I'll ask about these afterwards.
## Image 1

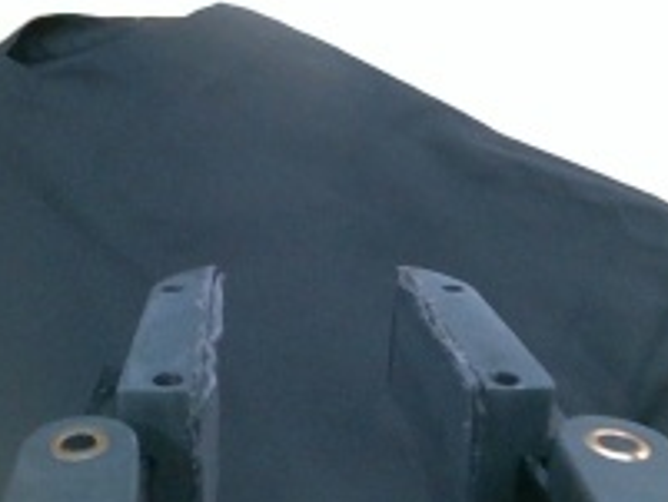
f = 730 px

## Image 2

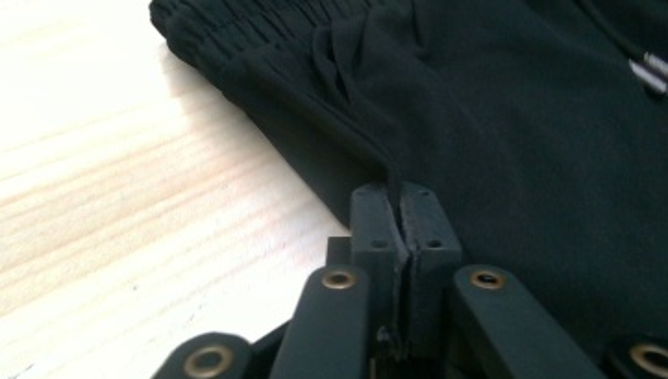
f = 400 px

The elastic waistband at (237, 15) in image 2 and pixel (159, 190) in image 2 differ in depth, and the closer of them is pixel (159, 190) in image 2.
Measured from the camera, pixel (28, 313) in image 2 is 0.11m away.
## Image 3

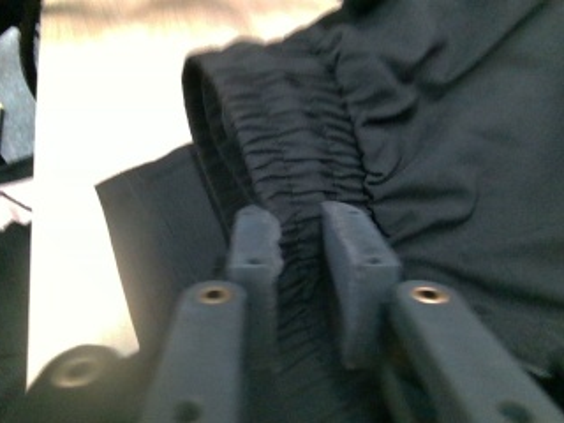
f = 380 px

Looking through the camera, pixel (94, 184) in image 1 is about 0.31m away.
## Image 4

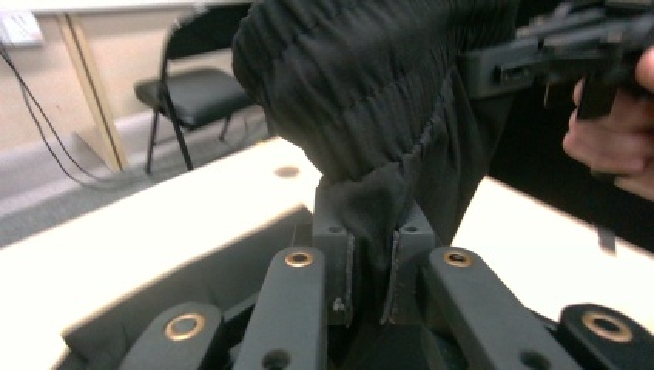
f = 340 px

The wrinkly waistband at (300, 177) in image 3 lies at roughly 0.13m from the camera.
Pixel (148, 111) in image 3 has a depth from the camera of 0.20m.
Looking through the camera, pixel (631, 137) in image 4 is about 0.21m away.
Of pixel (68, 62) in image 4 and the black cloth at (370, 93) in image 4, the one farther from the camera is pixel (68, 62) in image 4.
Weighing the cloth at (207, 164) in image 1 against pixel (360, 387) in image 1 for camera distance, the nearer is pixel (360, 387) in image 1.
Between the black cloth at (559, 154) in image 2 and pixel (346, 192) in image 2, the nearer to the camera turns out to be pixel (346, 192) in image 2.
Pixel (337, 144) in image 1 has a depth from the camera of 0.33m.
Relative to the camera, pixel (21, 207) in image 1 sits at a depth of 0.30m.
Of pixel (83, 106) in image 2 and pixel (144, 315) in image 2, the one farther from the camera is pixel (83, 106) in image 2.
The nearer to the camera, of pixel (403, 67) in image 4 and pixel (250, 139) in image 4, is pixel (403, 67) in image 4.
